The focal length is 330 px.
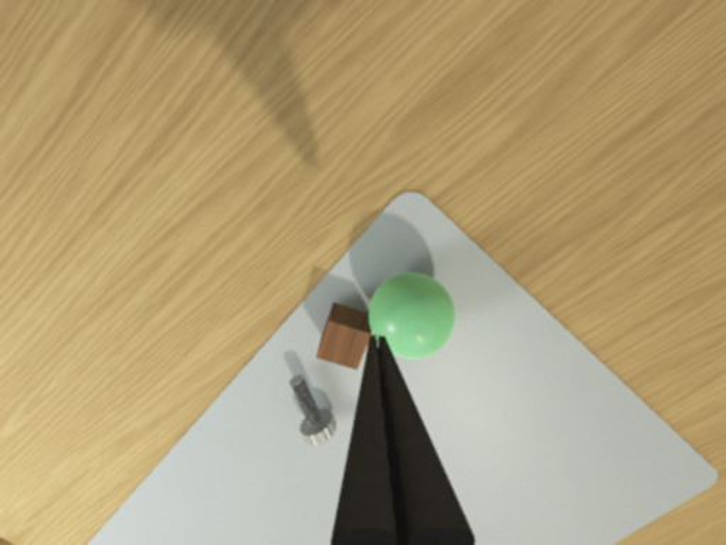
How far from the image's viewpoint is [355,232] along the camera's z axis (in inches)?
9.14

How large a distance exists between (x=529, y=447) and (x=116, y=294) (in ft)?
1.200

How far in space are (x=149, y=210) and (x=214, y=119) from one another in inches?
3.10

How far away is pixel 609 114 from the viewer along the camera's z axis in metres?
0.206

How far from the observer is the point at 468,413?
28.2 centimetres

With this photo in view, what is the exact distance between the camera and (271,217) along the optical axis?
0.229m

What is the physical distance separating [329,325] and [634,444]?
11.70 inches

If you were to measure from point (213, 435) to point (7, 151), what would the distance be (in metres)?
0.256

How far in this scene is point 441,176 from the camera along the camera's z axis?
0.720 feet

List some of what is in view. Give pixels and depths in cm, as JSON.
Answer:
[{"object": "bolt", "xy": [316, 420], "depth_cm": 26.2}, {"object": "ball", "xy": [413, 314], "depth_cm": 19.2}, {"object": "cube", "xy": [345, 337], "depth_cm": 22.3}]

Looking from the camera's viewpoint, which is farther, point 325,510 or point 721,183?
point 325,510

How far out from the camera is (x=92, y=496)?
0.320 m

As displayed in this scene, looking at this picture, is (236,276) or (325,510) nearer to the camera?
(236,276)

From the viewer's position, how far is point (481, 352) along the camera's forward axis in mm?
262

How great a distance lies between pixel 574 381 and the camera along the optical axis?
0.270 m

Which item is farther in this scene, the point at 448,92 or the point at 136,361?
the point at 136,361

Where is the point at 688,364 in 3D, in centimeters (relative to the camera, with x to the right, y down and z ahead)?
(26.3, 7.4, 26.7)

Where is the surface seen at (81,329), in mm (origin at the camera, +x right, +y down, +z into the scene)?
(-222, 45, 260)
